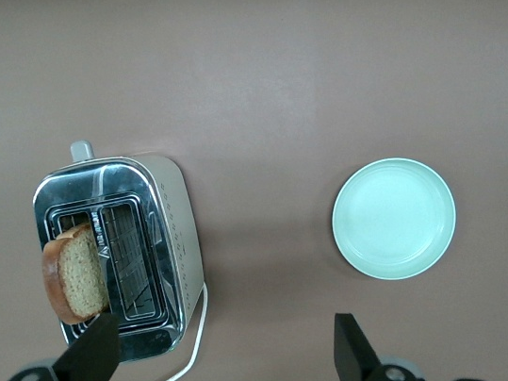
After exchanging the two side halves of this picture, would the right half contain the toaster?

yes

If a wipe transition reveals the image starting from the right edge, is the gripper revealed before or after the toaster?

before

